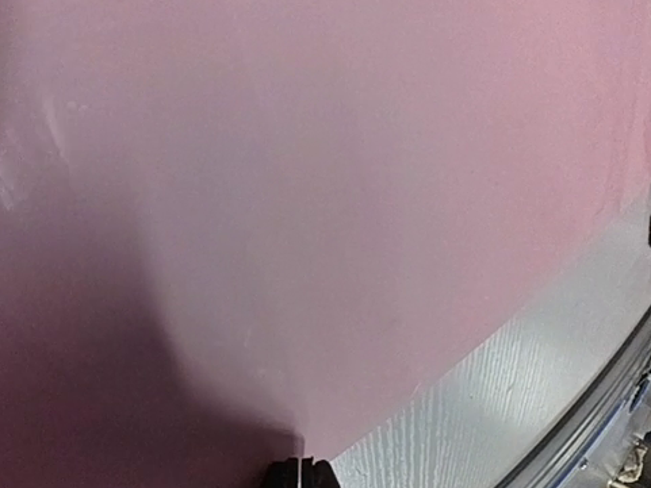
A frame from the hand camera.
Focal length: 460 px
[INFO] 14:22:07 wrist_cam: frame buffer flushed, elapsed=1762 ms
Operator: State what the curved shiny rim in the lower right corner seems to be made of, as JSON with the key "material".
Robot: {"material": "metal or shiny plastic"}
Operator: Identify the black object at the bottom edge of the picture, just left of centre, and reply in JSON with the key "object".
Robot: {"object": "gripper tips"}
Operator: Are the camera and the point at [291, 171] less than 0.19 meters apart?
Robot: yes
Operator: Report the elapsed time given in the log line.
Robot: 1762 ms
Operator: Find the depth of the surface at [636, 307].
Robot: around 0.327 meters
Operator: What distance separates the surface at [602, 148] from the camera?
Robot: around 0.180 meters
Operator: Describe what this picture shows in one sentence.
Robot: A close-up view of a smooth pink surface with a dark shadow at the lower left, a pale ridged strip and a curved shiny edge at the lower right, and black gripper tips at the bottom.
